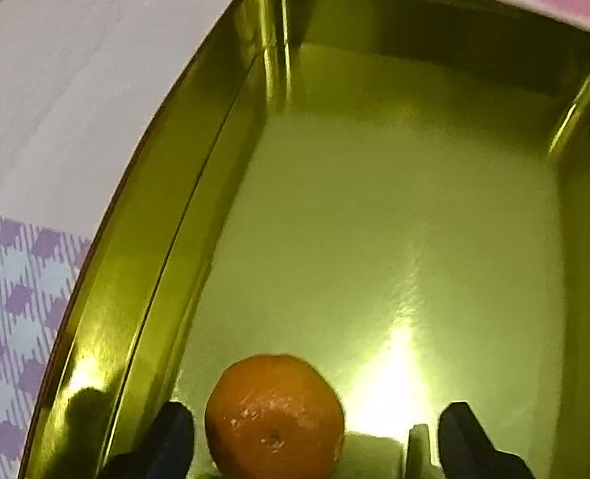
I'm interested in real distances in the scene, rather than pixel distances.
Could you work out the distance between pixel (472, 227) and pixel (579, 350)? roughly 6.4 cm
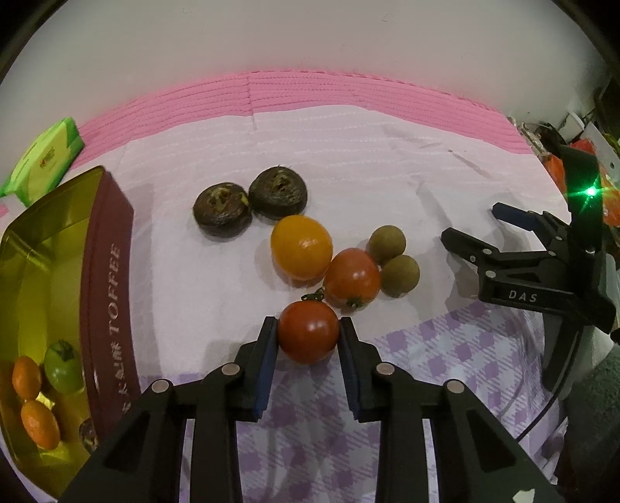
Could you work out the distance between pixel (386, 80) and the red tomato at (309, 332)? roughly 43.9 cm
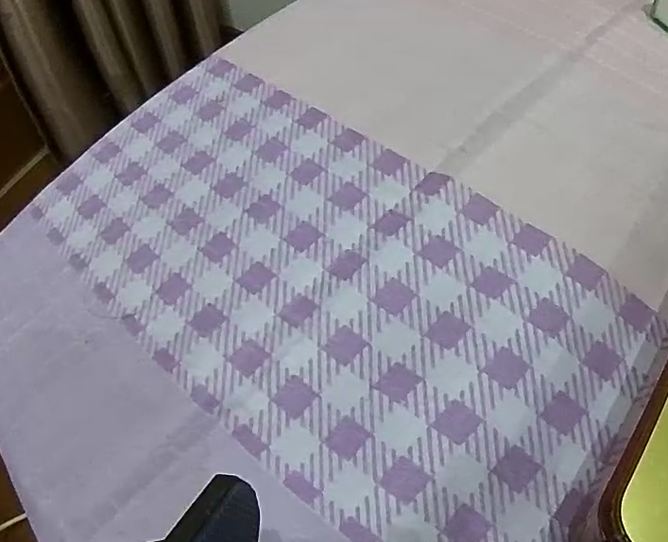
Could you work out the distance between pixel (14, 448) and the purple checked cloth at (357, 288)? roughly 16.1 cm
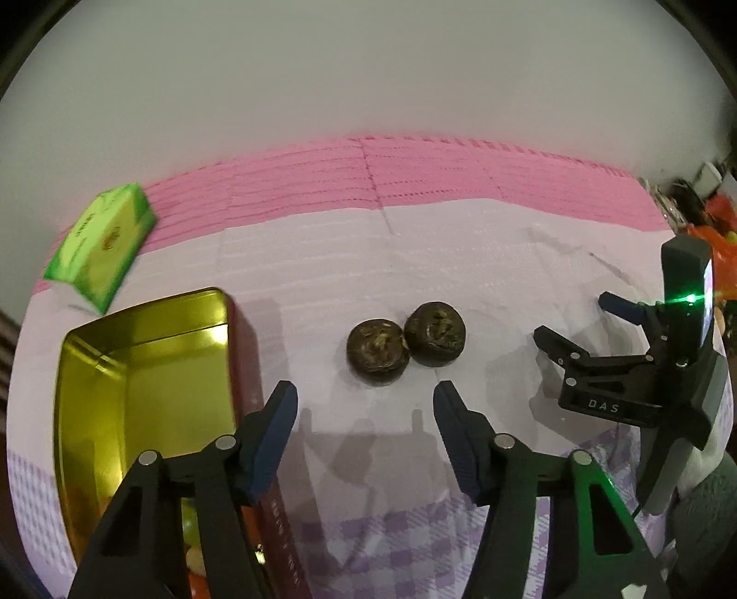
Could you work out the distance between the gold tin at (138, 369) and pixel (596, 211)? roughly 57.0 cm
